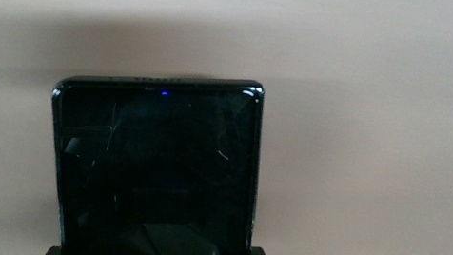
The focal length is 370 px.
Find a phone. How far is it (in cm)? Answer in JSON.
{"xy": [158, 155], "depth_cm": 12.7}
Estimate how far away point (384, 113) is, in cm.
17.7
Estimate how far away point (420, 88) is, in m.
0.174
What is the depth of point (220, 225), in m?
0.133
